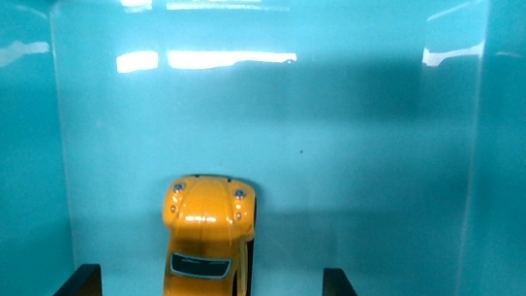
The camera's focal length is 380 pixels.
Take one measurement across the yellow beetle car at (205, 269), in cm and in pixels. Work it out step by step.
Physical size ≈ 4.6 cm
Edge pixels: (166, 269), (251, 269)
Size in the image = 251 − 166 = 85 px
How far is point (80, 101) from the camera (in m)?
0.21
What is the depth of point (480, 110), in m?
0.18
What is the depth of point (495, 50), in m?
0.17
